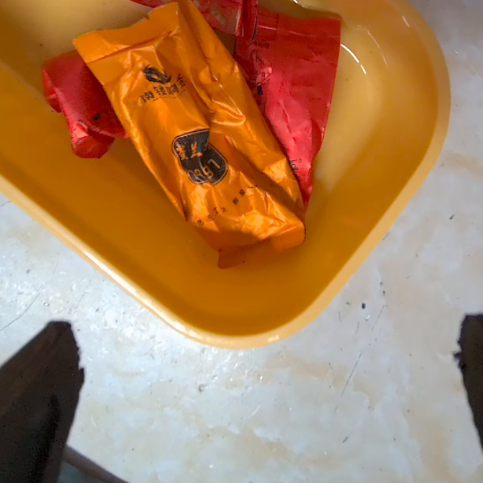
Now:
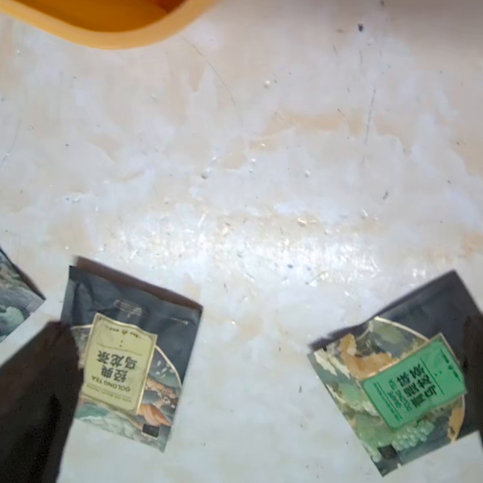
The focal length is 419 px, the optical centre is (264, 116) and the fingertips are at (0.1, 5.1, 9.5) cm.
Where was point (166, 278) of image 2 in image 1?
[132, 473]
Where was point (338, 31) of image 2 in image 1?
[346, 303]
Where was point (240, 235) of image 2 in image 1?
[215, 448]
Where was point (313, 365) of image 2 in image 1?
out of view
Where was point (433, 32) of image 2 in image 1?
[413, 324]
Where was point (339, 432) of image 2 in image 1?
out of view
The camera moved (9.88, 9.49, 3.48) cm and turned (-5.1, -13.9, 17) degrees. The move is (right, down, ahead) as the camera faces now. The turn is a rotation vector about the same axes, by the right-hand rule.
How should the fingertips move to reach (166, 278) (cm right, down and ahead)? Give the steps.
Match in image 1: (132, 473)
Lens distortion: small
Corrected for the turn = (132, 473) rotated by (5.1, 13.9, -17) degrees = (336, 415)
Shift in x = 336 - 166 = 170 px
Pixels from centre = 336 - 264 = 72 px
Depth = (focal length * move right - pixels from centre * move ahead) / shift = (419 * 9.88 - 72 * 3.48) / 170 = (4139.72 - 250.56) / 170 = 3889.16 / 170 = 22.9 cm
Right of the camera ≈ -5.4 cm
Down from the camera ≈ 8.3 cm
From the fingertips = (right, down, depth) - fingertips = (-5.4, 8.3, 22.9) - (0.1, 5.1, 9.5) = (-5.5, 3.2, 13.4) cm
Would closing now pinch that exact spot? no
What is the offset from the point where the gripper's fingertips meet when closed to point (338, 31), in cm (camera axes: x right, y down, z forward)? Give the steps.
Match in image 1: (346, 303)
Lens distortion: small, but non-square pixels can throw off triangulation
Estimated depth ≈ 20.5 cm
Right of the camera ≈ 3.6 cm
Down from the camera ≈ -3.9 cm
From the fingertips = (right, down, depth) - fingertips = (3.6, -3.9, 20.5) - (0.1, 5.1, 9.5) = (3.5, -9.0, 11.0) cm
Would closing now pinch that exact spot? no
